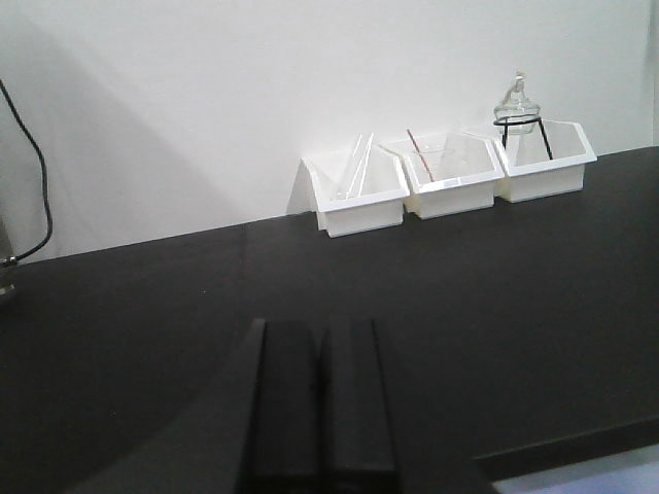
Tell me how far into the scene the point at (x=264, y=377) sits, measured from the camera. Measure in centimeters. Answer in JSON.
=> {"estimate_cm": 9.4}
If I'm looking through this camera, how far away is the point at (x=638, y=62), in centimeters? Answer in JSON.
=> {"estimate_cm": 106.6}
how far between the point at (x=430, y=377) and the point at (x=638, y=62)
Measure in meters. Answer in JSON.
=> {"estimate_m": 0.963}
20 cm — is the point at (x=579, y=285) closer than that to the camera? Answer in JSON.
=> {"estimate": false}
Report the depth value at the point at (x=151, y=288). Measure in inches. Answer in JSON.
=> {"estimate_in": 30.4}
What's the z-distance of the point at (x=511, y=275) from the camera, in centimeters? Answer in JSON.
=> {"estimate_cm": 61.5}
